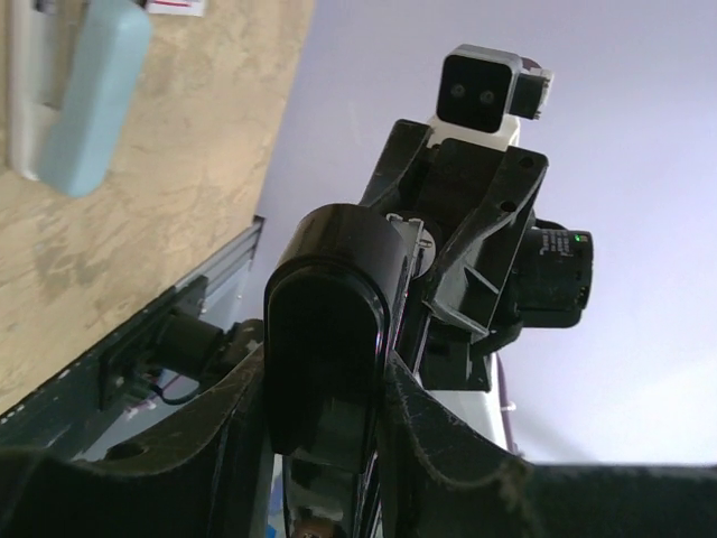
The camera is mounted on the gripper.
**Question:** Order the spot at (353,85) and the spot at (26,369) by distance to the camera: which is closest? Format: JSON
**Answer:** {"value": "spot at (26,369)"}

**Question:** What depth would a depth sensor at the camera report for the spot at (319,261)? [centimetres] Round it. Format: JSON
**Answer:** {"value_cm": 9}

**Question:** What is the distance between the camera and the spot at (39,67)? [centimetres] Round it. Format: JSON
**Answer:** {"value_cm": 23}

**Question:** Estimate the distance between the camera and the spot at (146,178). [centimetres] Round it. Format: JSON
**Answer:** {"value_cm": 39}

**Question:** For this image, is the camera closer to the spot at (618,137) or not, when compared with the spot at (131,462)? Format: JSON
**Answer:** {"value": false}

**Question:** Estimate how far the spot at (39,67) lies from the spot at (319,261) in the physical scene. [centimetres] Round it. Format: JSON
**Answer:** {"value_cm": 22}

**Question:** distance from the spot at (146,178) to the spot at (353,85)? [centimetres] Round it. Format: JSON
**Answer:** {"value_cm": 38}

